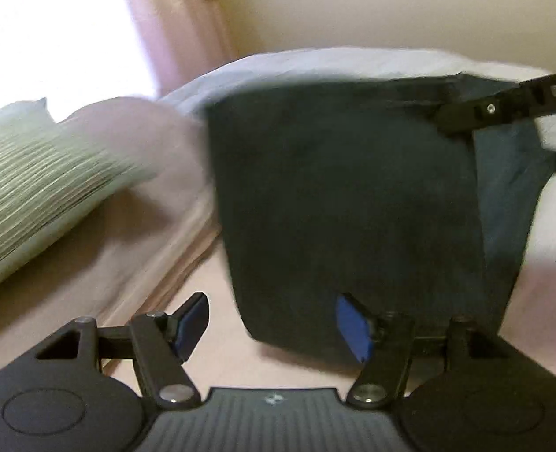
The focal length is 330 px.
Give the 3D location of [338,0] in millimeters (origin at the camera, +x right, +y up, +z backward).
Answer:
(303, 1158, -1365)

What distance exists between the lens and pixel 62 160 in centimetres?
28.8

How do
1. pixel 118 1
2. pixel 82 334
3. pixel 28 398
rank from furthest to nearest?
pixel 118 1 > pixel 82 334 > pixel 28 398

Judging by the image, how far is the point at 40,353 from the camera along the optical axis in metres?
0.071

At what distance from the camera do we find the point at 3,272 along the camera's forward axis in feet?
0.797

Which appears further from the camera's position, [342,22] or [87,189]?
[342,22]

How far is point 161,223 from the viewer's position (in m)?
0.400

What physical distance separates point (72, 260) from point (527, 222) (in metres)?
0.548

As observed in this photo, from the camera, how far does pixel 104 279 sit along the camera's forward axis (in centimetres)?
33.6

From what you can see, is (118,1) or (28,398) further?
(118,1)

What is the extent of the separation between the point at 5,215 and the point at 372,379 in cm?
34.8

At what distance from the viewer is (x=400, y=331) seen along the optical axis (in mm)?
92

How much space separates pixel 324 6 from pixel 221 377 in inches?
68.54

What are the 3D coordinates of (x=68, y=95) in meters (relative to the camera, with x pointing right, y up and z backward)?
(-0.910, 0.568, -1.122)

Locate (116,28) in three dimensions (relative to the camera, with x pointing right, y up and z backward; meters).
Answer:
(-0.743, 0.910, -1.168)

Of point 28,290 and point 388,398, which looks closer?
point 388,398

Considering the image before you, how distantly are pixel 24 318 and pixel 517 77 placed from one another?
3.484ft

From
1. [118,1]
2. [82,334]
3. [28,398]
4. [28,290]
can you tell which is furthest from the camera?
[118,1]

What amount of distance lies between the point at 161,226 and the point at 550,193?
541 mm

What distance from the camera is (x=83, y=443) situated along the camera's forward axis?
4.3 centimetres

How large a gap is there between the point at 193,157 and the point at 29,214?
9.62 inches

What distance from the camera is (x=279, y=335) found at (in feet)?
0.781

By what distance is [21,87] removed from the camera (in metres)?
0.920
